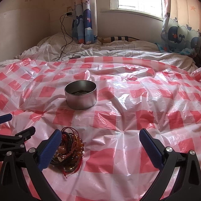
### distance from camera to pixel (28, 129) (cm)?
approximately 13.5 cm

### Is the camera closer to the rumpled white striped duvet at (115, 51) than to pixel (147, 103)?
nope

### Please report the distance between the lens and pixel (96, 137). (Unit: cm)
approximately 20.0 cm

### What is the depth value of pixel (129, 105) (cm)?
approximately 25.2 cm

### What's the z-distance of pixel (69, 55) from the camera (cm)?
approximately 65.6 cm

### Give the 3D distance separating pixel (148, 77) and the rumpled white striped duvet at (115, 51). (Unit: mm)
approximately 384 mm

